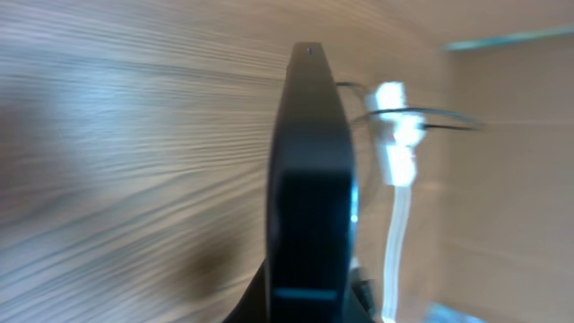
distance camera to the spot at (49, 274) - 191 mm
the spot at (378, 101) depth (from camera) - 496 mm
distance camera to the spot at (271, 255) - 54 mm
the spot at (415, 212) observed depth - 746 mm
the spot at (119, 139)–the spot at (49, 274) distance - 100 mm
